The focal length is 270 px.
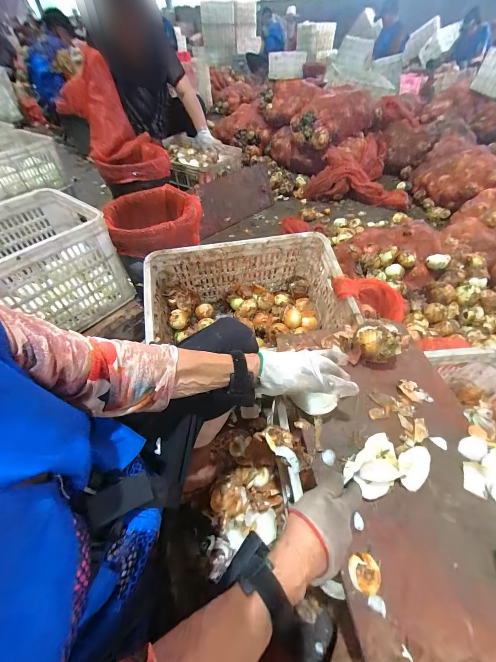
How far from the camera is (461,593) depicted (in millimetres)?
333

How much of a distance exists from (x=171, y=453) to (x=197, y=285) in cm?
58.3

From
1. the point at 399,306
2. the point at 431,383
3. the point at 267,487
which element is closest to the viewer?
the point at 431,383

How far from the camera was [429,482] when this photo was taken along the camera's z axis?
40.9 cm

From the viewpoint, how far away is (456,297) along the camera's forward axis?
94.1 cm

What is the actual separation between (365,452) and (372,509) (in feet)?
0.248

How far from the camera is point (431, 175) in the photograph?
63.48 inches

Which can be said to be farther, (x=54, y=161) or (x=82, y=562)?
(x=54, y=161)

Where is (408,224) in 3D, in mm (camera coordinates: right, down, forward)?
(674, -447, 1123)

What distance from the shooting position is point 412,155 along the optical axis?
6.073 ft

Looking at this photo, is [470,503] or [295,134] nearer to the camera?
[470,503]

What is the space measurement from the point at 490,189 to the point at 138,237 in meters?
1.679

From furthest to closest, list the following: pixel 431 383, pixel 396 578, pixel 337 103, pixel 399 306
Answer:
pixel 337 103, pixel 399 306, pixel 431 383, pixel 396 578

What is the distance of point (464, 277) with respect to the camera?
994mm

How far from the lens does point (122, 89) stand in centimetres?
159.6

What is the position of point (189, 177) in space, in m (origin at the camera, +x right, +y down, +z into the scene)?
(-0.313, -0.828, 1.444)

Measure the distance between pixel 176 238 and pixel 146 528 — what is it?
0.776 meters

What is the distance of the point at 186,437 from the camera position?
16.85 inches

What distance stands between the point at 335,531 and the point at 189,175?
1.607 metres

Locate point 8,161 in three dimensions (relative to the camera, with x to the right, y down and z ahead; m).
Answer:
(-0.994, -0.703, 1.113)

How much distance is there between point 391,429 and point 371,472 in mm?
100

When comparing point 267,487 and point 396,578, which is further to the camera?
point 267,487

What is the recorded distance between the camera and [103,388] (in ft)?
1.044
